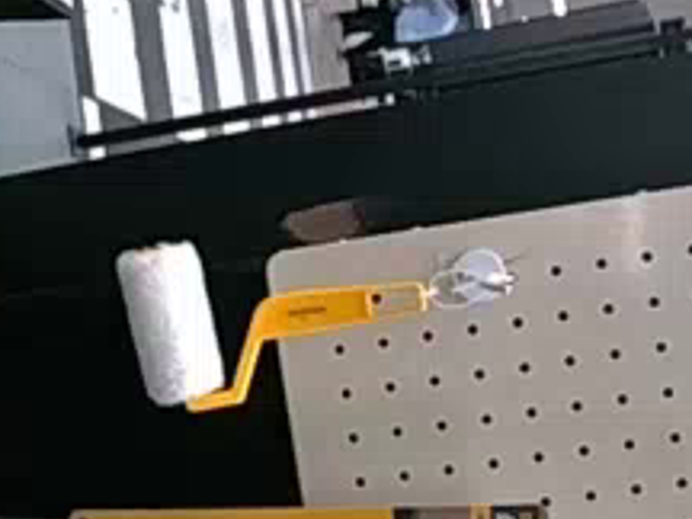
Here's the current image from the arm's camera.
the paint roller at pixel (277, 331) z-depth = 380 mm
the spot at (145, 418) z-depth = 534 mm
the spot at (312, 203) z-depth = 506 mm
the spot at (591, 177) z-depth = 471 mm
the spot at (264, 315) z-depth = 380 mm
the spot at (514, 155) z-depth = 480 mm
